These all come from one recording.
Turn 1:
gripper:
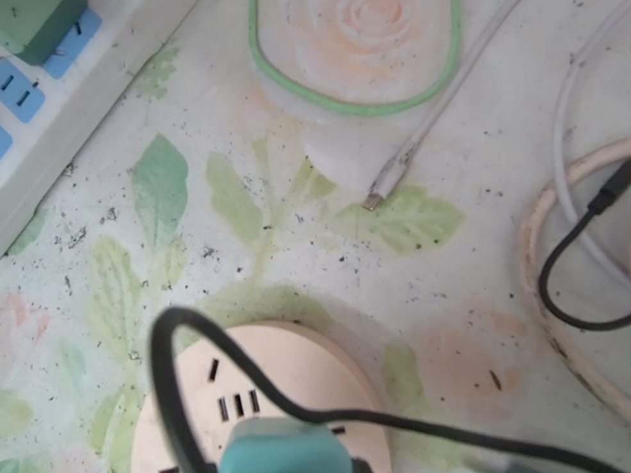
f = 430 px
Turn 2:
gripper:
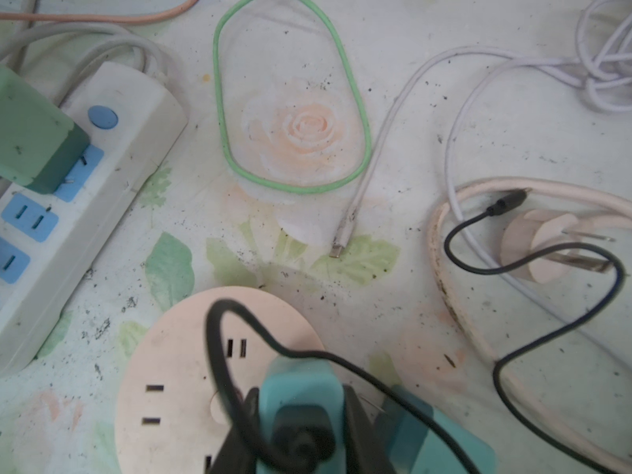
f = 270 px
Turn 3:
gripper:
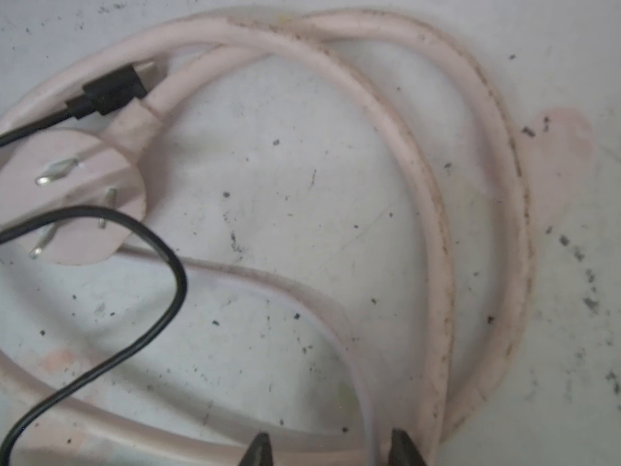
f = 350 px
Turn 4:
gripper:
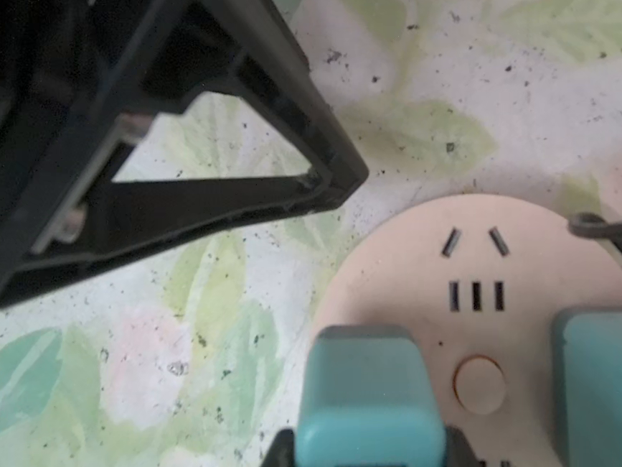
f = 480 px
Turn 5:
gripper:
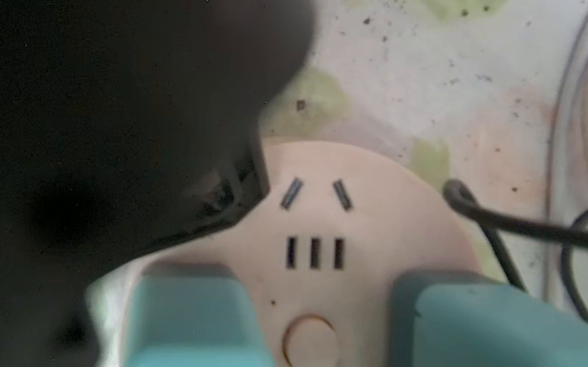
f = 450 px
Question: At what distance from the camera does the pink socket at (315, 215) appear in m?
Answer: 0.122 metres from the camera.

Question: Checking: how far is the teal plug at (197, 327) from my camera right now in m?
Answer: The camera is 0.080 metres from the teal plug at (197, 327).

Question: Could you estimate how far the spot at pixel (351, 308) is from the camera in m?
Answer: That's 0.127 metres.

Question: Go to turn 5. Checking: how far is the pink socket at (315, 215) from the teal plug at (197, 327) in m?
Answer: Best guess: 0.050 metres.

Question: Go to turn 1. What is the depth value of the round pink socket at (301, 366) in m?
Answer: That's 0.161 metres.

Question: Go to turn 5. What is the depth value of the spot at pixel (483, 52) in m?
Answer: Maybe 0.165 metres.

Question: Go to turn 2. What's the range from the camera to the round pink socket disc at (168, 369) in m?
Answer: 0.116 metres.

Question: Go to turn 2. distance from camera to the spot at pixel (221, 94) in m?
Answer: The camera is 0.192 metres from the spot at pixel (221, 94).

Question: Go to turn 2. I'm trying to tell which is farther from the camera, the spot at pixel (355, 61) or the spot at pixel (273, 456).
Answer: That would be the spot at pixel (355, 61).

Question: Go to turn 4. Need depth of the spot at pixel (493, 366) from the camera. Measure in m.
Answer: About 0.131 metres from the camera.

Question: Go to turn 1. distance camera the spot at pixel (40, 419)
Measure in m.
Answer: I'd say 0.200 metres.

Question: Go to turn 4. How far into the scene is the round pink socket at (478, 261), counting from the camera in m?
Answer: Roughly 0.134 metres.

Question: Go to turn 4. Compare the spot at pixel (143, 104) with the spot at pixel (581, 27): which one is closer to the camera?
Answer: The spot at pixel (143, 104) is closest.

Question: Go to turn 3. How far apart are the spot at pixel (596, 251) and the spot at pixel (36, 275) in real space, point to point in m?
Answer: About 0.183 metres.

